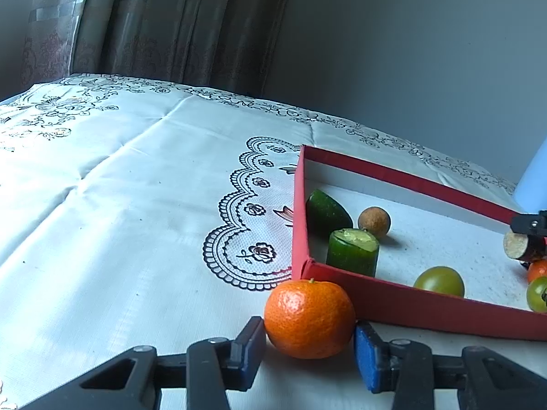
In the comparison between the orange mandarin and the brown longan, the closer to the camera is the orange mandarin.
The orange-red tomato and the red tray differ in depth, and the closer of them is the red tray.
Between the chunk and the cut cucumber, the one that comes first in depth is the cut cucumber.
